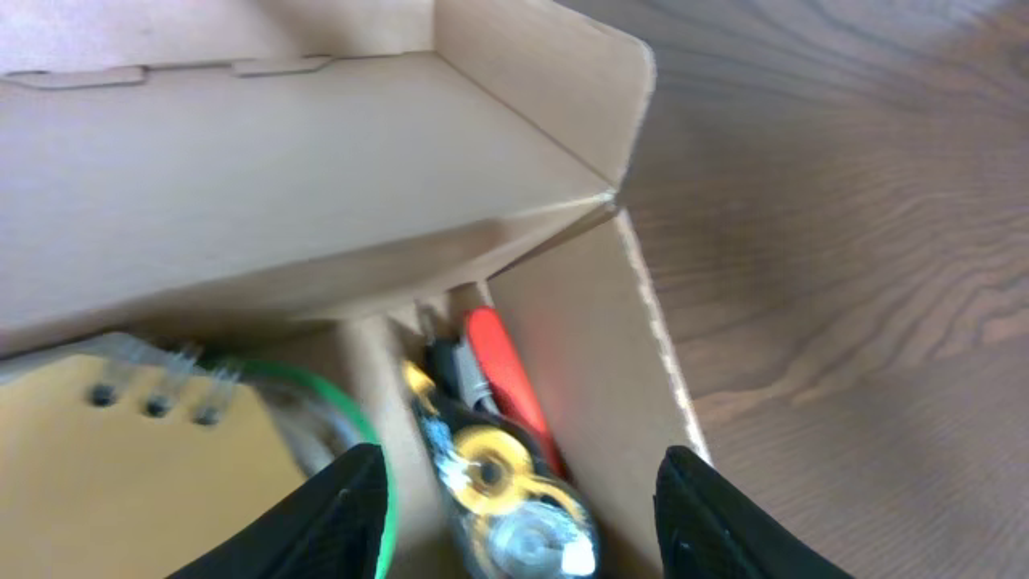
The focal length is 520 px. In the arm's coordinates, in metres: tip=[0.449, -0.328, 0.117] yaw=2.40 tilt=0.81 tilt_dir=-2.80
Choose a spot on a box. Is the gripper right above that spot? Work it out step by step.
Box: pixel (298, 163)
Spot straight below the gripper: (376, 444)
Gap right in the picture ≈ -0.041 m
Gap up in the picture ≈ 0.075 m
Picture right, in the arm's axes = (cos(yaw), sin(yaw)) = (cos(2.40), sin(2.40)) = (-0.737, 0.675)
Picture up, in the arm's axes = (-sin(yaw), cos(yaw)) = (-0.675, -0.737)
Move = gap right × picture right + gap up × picture up = -0.041 × (-0.737, 0.675) + 0.075 × (-0.675, -0.737) = (-0.020, -0.083) m
Goal = tip + move = (0.449, -0.328) + (-0.020, -0.083) = (0.429, -0.411) m
Distance to move = √((-0.020)² + (-0.083)²) = 0.085 m
Lined up (within 0.02 m)? 0.085 ≥ 0.02, so no
